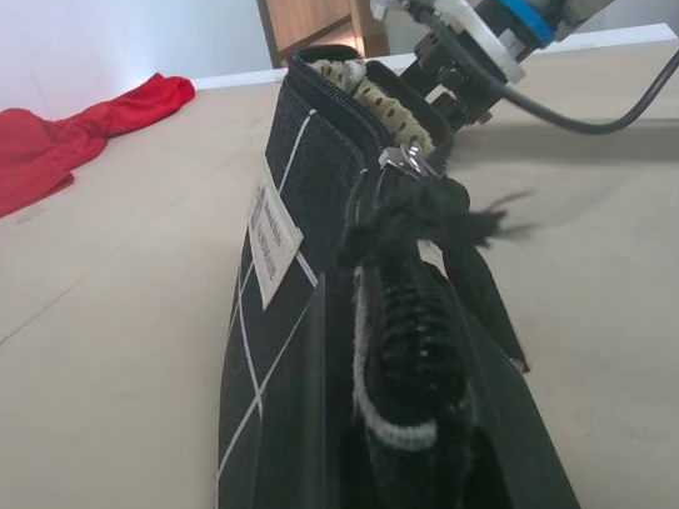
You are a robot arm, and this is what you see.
[INFO] which nearer the spot at (173, 128) or the spot at (336, 109): spot at (336, 109)
[INFO] deeper of the spot at (231, 458) and the spot at (160, 399): spot at (160, 399)
[INFO] extra camera distance the spot at (36, 71) compared to the spot at (565, 204) (cm): 40.7
[INFO] lens-to-spot at (547, 334) distance (cm): 18.8
[INFO] true distance the spot at (160, 399) to the spot at (173, 128) (cm): 47.7
